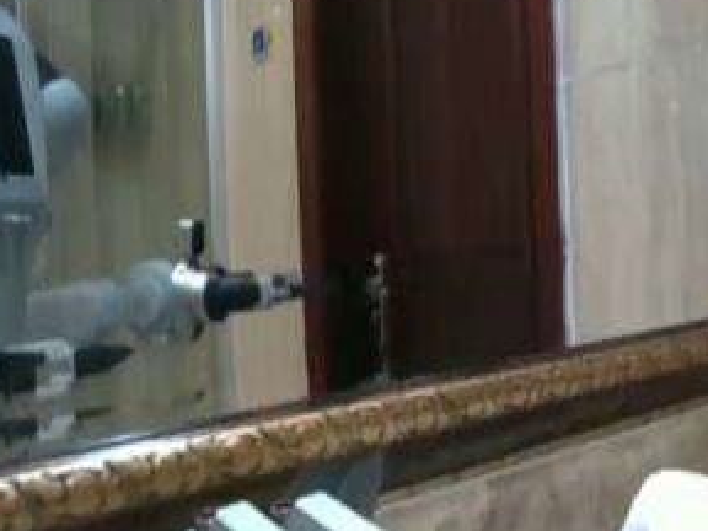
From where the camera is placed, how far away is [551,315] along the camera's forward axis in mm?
977

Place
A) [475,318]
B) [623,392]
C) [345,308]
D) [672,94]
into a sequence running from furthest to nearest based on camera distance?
[345,308]
[475,318]
[672,94]
[623,392]

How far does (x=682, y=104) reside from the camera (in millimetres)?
809

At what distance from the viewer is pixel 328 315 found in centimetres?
144.7

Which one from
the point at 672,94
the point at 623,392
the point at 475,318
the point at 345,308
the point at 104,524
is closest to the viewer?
the point at 104,524

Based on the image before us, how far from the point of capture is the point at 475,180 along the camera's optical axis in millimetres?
1133

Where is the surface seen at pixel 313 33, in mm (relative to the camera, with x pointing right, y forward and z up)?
(-66, 1517, 323)

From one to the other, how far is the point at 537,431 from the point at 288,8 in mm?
1194

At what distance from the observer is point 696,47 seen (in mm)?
790

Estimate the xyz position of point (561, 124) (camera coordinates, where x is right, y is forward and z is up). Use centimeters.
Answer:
(25.9, 96.3, 13.2)

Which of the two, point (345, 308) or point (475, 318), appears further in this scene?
point (345, 308)

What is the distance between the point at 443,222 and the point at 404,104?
16.7 cm

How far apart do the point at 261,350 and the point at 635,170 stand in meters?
0.99

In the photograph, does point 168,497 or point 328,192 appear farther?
point 328,192

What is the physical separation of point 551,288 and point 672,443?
15.54 inches

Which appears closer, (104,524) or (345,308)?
(104,524)

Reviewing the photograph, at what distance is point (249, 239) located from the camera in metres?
1.73

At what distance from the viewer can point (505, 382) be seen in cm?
51.3

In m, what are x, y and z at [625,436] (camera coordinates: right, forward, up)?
(0.201, 0.569, -0.096)

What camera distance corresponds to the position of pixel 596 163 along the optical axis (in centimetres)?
91.5

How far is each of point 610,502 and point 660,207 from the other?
1.184 ft

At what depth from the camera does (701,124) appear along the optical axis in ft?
2.57

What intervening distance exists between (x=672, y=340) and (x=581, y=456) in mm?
111
